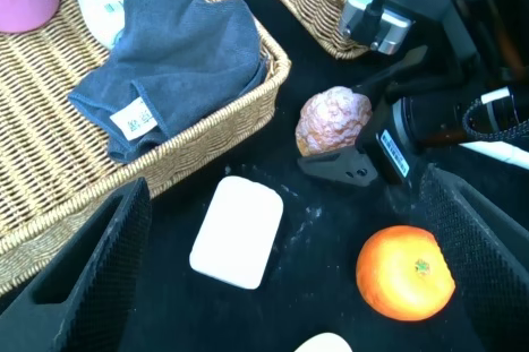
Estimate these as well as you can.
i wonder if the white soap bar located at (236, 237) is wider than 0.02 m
yes
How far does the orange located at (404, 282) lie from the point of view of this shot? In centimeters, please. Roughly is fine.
27 cm
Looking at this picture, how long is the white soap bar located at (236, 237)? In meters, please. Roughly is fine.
0.08 m
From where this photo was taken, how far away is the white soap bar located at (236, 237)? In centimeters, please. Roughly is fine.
29 cm
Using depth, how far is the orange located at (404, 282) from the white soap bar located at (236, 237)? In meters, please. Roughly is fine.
0.13 m
